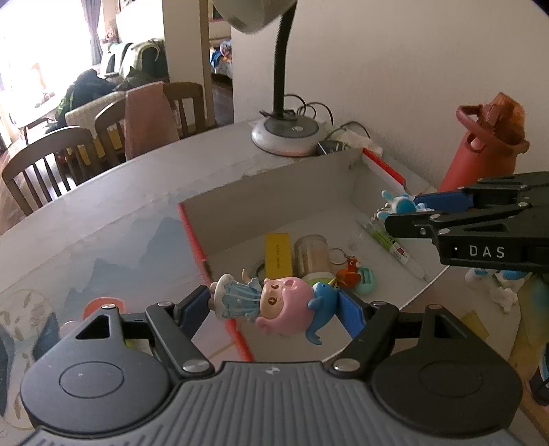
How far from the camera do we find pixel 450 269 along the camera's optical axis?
0.326m

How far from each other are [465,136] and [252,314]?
1.122 ft

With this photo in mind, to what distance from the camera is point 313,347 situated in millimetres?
260

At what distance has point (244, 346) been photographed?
0.548 feet

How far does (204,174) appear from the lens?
0.460 metres

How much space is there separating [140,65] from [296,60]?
1331 millimetres

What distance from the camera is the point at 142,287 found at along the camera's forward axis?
0.304 m

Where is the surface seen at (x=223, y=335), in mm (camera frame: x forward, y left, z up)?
(269, 55, -118)

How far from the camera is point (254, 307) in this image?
12.9 centimetres

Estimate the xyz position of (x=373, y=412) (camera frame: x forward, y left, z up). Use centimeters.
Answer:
(4.2, -2.2, -3.9)

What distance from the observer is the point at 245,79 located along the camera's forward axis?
35.13 inches

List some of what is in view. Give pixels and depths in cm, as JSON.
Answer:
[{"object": "open box", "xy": [357, 178], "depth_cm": 38.0}, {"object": "jar", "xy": [311, 252], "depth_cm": 29.9}, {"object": "tabletop", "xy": [103, 213], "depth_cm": 38.9}, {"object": "yellow block", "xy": [279, 252], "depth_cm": 28.8}, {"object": "pink-headed doll", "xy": [271, 304], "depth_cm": 12.6}]

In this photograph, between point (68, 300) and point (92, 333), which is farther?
point (68, 300)

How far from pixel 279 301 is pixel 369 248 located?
265 mm

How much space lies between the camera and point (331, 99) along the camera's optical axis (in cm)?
64.5

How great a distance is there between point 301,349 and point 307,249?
116mm

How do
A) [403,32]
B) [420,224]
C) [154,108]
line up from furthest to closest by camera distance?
[154,108]
[403,32]
[420,224]

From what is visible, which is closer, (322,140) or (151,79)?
(322,140)
